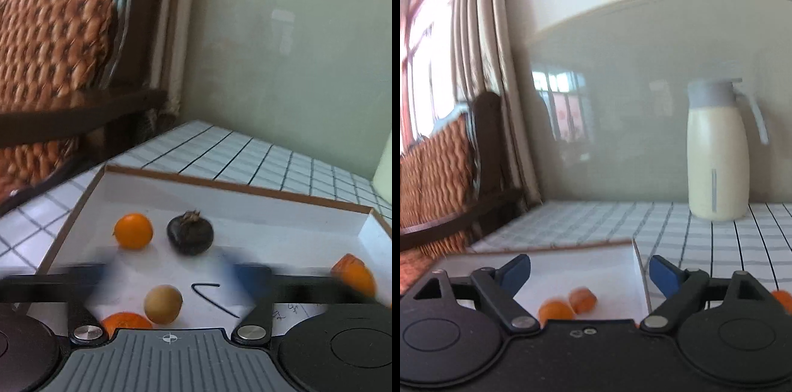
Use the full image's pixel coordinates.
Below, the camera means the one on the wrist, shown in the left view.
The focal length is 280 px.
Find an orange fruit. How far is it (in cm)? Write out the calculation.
Position in the image: (133, 230)
Edge pixels: (113, 231), (153, 231)
Apparent size = 153 − 113 = 40 px
True size ≈ 3.5 cm
Depth = focal length × true size ÷ apparent size = 280 × 3.5 ÷ 40 = 24.5 cm
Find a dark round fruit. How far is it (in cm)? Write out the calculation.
Position in the image: (190, 233)
Edge pixels: (171, 244), (211, 224)
Apparent size = √((211 − 171)² + (244 − 224)²) = 45 px
True size ≈ 4.0 cm
Depth = focal length × true size ÷ apparent size = 280 × 4.0 ÷ 45 = 24.9 cm
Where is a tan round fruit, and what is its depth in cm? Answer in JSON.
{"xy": [163, 304], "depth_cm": 16.7}
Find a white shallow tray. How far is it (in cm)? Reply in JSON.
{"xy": [245, 204], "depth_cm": 29.3}
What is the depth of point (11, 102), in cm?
60.9
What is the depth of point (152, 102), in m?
0.575
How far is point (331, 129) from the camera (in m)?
0.531
